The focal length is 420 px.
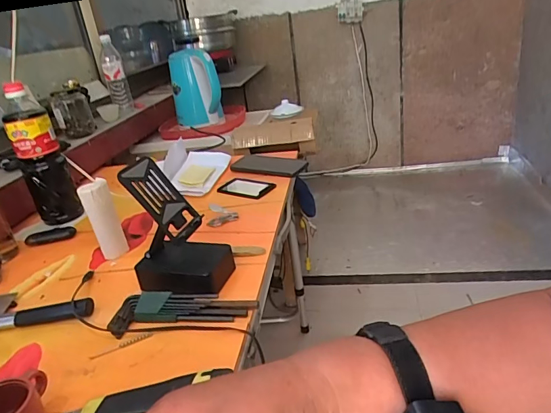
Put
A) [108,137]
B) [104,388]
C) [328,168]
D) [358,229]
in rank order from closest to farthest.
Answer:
1. [104,388]
2. [108,137]
3. [358,229]
4. [328,168]

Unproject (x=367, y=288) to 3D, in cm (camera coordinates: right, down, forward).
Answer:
(29.8, 26.7, 137.1)

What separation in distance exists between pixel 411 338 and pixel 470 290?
1.12 m

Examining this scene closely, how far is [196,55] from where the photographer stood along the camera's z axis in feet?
4.18

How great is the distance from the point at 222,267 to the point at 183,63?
0.93m

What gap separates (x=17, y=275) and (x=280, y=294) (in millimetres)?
853

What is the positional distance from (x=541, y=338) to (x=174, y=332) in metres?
0.37

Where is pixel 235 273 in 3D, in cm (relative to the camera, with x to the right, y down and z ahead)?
(-5.8, 9.6, 60.6)

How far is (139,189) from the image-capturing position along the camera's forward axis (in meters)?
0.53

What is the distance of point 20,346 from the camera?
0.52 meters

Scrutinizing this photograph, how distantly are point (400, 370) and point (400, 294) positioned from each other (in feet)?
3.69

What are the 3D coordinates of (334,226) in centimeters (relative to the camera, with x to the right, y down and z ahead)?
(24.9, 8.4, 177.3)

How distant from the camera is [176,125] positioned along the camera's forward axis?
1.41 metres

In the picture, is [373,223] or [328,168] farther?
[328,168]

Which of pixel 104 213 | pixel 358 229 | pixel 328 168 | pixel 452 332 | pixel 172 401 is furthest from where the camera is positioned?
pixel 328 168

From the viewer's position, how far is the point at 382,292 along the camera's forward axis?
1353 millimetres

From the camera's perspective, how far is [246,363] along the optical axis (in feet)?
1.53

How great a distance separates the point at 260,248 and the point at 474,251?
1.08m

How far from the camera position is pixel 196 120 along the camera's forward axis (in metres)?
1.43

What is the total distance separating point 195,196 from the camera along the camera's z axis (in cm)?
83.7

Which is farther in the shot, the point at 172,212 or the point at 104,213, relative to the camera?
the point at 104,213

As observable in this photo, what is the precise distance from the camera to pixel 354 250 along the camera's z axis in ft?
5.22

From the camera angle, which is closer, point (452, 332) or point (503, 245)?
point (452, 332)
